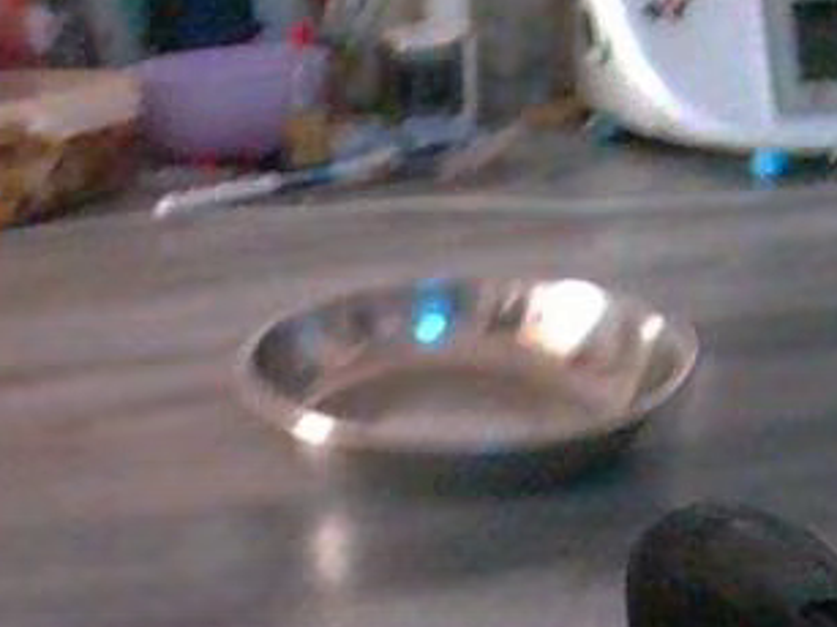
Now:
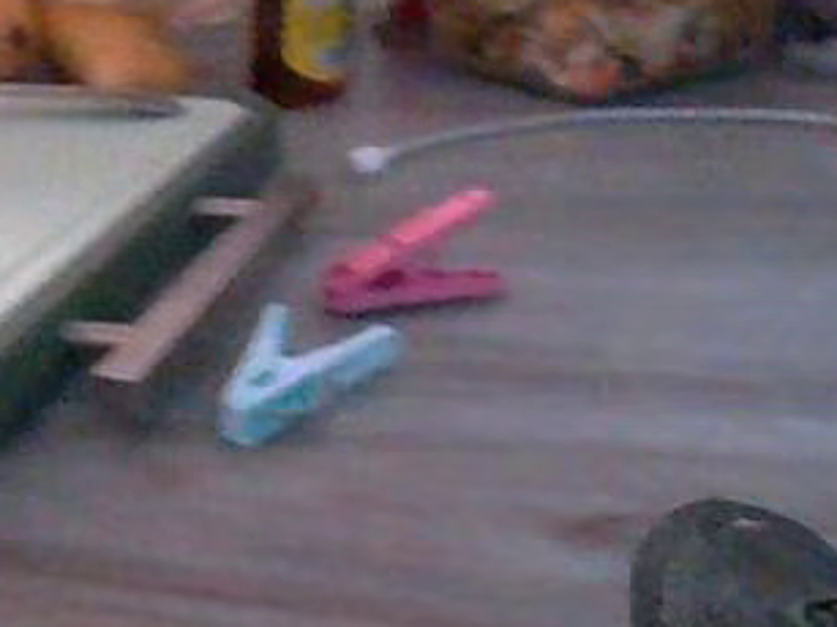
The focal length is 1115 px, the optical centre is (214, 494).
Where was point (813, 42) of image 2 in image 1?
[152, 171]
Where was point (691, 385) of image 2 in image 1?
[3, 379]
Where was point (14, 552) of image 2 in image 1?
out of view
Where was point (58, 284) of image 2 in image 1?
out of view
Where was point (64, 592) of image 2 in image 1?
out of view
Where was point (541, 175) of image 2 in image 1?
out of view
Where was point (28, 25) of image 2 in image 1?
out of view
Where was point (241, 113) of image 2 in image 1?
out of view
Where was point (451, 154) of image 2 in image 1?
out of view
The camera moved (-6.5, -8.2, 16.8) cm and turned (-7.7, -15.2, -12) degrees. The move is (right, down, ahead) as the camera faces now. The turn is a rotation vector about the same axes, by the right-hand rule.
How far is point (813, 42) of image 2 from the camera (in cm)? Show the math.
Same point in image 1: (152, 171)
Lens distortion: too large to triangulate
Depth by eye: about 49.0 cm
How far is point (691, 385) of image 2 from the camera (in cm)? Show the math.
Same point in image 1: (3, 379)
Lens distortion: small
Without the rotation = (3, 379) rotated by (7.7, 15.2, 12) degrees = (343, 216)
Disparity in x = 343 - 691 = -348 px
Pixels from centre = 343 - 214 = 129 px
Depth = (focal length * move right - pixels from centre * move ahead) / disparity = (1115 * (-6.5) - 129 * 16.8) / (-348) = (-7247.5 - 2167.2) / (-348) = -9414.7 / (-348) = 27.1 cm
